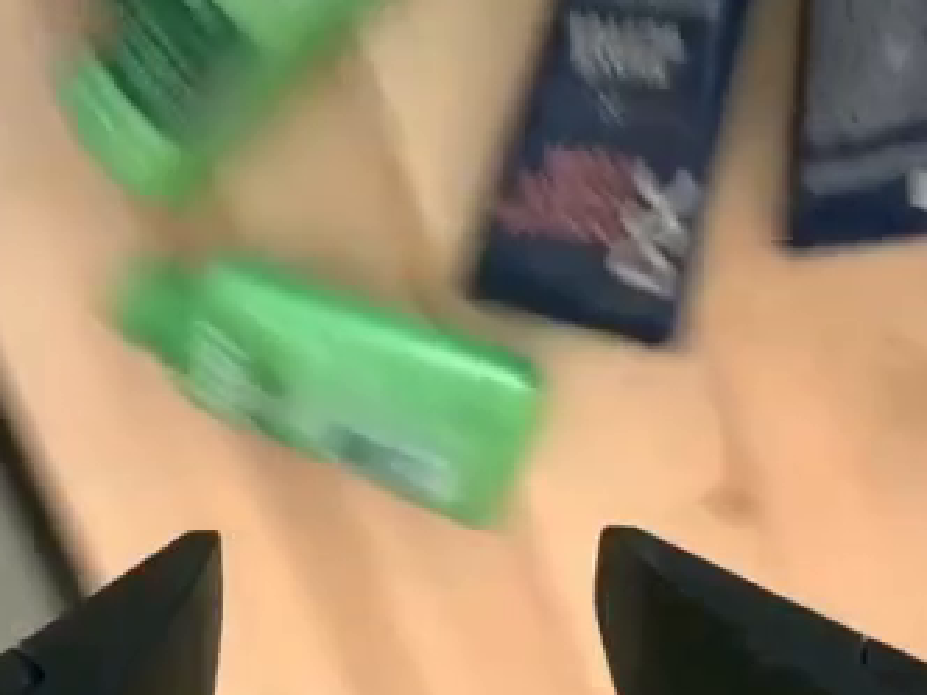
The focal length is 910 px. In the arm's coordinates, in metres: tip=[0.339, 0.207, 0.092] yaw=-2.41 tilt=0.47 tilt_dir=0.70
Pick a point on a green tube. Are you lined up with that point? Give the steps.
Green tube: at (333, 389)
Spot straight below the gripper: (604, 378)
Error right in the image ≈ -0.049 m
Error up in the image ≈ -0.001 m
Image right, in the arm's axes = (cos(yaw), sin(yaw)) = (cos(-2.41), sin(-2.41)) = (-0.744, -0.668)
Image up, in the arm's axes = (-sin(yaw), cos(yaw)) = (0.668, -0.744)
Move = error right · image right + error up · image up = -0.049 · (-0.744, -0.668) + (-0.001) · (0.668, -0.744) = (0.036, 0.033) m
New position = tip + move = (0.339, 0.207) + (0.036, 0.033) = (0.375, 0.240) m
Length of the move = √(0.036² + 0.033²) = 0.049 m
Lined up (within 0.02 m)? 0.049 ≥ 0.02, so no
